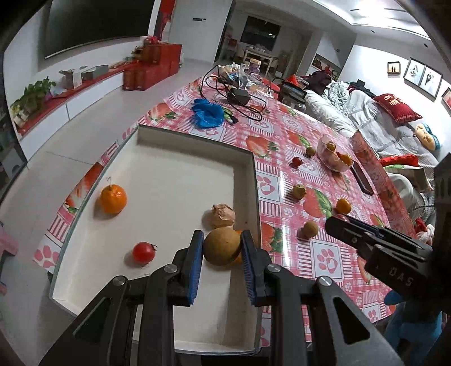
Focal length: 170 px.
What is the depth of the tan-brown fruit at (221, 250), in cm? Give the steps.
Real size ≈ 2.5 cm
Endpoints: (221, 227), (221, 266)
Size in pixels = 266 - 227 = 39 px
Depth = focal length * real size / size in pixels = 170 * 2.5 / 39 = 10.9 cm
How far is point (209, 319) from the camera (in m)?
0.144
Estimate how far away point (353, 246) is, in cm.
11.0
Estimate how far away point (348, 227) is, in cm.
12.2
